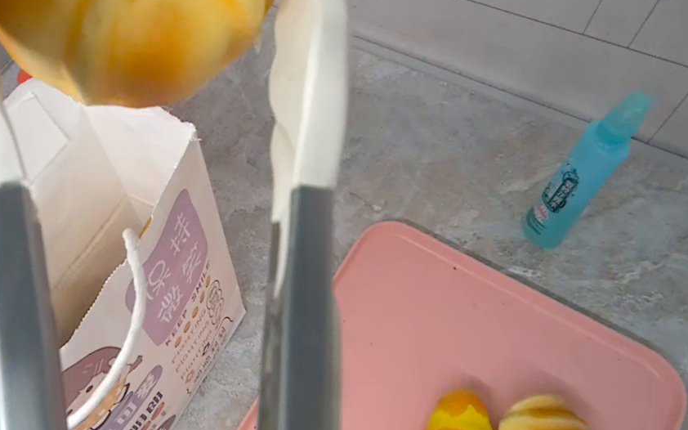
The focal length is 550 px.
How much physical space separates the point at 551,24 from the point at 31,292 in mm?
629

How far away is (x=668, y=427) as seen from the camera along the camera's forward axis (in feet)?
1.68

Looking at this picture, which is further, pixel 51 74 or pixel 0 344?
pixel 51 74

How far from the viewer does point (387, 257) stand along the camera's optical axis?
0.56m

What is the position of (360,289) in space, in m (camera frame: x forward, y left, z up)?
(0.546, -0.008, -0.067)

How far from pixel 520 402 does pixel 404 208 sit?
0.20 m

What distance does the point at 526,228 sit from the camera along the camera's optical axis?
58.3 centimetres

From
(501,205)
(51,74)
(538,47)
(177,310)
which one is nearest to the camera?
(51,74)

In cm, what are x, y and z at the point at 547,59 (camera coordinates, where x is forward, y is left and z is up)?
(65.0, -18.8, 14.5)

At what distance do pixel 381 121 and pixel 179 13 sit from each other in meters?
0.56

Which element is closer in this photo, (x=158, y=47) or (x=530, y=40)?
(x=158, y=47)

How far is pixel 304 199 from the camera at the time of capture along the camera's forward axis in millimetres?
74

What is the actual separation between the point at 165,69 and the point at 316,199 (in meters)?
0.04

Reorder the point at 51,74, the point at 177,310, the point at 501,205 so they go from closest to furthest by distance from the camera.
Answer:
the point at 51,74
the point at 177,310
the point at 501,205

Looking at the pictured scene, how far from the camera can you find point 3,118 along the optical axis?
0.06 metres

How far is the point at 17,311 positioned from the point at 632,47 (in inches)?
24.97

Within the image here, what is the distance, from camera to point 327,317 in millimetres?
70

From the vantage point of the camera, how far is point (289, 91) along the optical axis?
0.09 meters

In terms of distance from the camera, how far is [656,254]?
59.3 cm

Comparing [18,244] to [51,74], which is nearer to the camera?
[18,244]

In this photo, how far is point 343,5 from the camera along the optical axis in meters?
0.09

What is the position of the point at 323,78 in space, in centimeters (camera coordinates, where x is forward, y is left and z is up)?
(8.2, 0.4, 1.8)

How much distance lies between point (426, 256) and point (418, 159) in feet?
0.35
